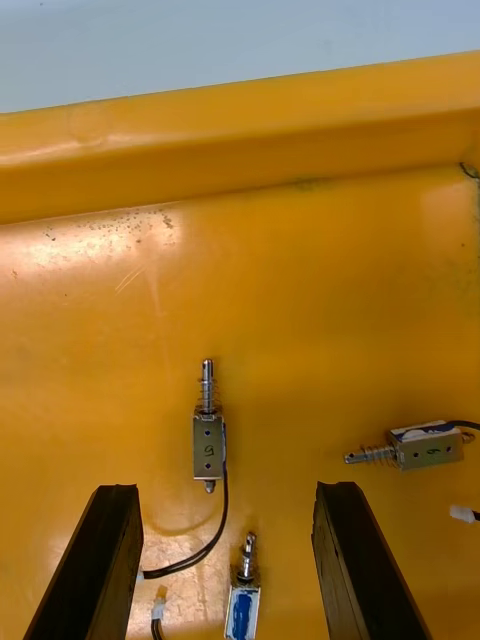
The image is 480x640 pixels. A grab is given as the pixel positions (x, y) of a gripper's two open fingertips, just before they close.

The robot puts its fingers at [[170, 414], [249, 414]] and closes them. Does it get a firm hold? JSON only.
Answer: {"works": true}

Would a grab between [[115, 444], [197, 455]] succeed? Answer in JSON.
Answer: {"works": false, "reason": "finger_hits_object"}

